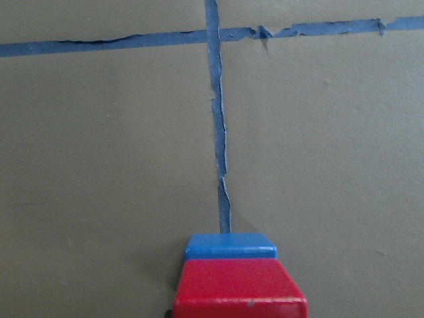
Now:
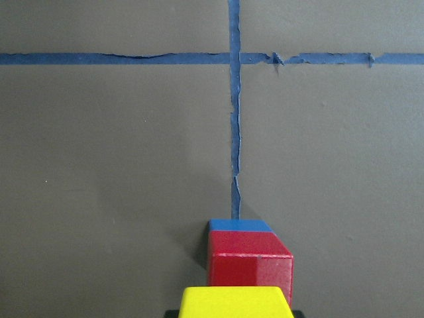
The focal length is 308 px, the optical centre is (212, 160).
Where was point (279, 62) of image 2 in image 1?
[268, 36]
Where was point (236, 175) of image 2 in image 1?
[223, 177]
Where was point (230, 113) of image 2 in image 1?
[211, 100]
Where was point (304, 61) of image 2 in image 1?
[298, 33]
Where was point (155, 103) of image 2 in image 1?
[119, 93]
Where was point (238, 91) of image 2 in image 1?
[219, 73]
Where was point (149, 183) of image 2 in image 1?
[114, 191]
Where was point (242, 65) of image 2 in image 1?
[223, 43]
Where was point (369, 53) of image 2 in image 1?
[378, 19]
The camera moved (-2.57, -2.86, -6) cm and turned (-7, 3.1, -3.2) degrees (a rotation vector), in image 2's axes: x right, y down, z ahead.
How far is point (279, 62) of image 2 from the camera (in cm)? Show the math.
Match in image 1: (268, 36)
Lens distortion: small
With the camera's turn undone = (268, 36) rotated by (7, -3.1, 3.2) degrees = (262, -6)
Shift in y = -6 − 62 = -68 px
Pixels from centre = -6 − 160 = -166 px
Depth = (focal length × move down − pixels from centre × move ahead) / shift = (308 × (-2.86) − (-166) × (-6)) / (-68) = (-880.88 − 996) / (-68) = -1876.88 / (-68) = 27.6 cm
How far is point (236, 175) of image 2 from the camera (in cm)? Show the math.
Match in image 1: (223, 177)
Lens distortion: small
With the camera's turn undone = (223, 177) rotated by (7, -3.1, 3.2) degrees = (206, 139)
Shift in y = 139 − 175 = -36 px
Pixels from centre = 139 − 160 = -21 px
Depth = (focal length × move down − pixels from centre × move ahead) / shift = (308 × (-2.86) − (-21) × (-6)) / (-36) = (-880.88 − 126) / (-36) = -1006.88 / (-36) = 28.0 cm
